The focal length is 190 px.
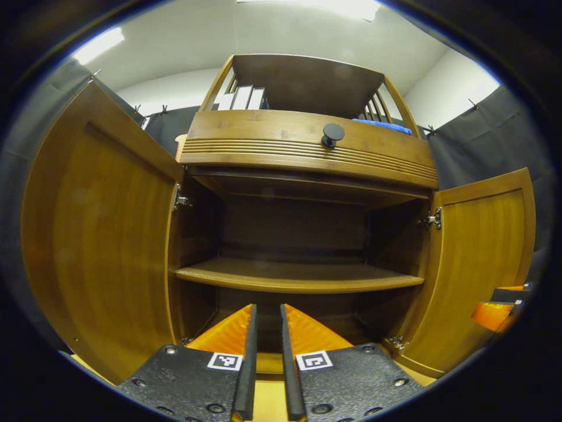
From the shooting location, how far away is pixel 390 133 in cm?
32.3

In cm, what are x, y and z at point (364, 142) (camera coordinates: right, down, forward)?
(16.2, -14.9, 31.3)

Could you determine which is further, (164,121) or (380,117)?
(164,121)

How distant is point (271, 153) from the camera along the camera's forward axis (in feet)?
0.986

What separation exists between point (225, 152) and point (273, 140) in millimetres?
89

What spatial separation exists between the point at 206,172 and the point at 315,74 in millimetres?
634

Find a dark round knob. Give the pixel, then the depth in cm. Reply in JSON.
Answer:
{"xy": [332, 133], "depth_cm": 27.1}

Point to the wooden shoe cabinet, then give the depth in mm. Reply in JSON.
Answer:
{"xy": [305, 149], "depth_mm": 304}

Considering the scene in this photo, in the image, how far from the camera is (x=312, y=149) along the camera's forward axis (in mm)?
305

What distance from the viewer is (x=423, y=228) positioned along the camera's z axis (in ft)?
1.129

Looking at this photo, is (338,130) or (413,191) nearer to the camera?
(338,130)

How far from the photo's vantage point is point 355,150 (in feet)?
1.006

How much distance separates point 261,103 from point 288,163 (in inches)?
12.47

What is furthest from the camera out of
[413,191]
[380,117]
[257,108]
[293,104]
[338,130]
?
[293,104]

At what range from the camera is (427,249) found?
32.0 cm

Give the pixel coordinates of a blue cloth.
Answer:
(381, 124)

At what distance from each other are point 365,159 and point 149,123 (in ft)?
4.401

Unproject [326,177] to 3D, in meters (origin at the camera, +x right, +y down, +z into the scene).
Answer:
(0.079, -0.065, 0.314)

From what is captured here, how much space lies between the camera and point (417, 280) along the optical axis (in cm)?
30.5

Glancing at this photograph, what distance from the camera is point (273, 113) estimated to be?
0.328 metres
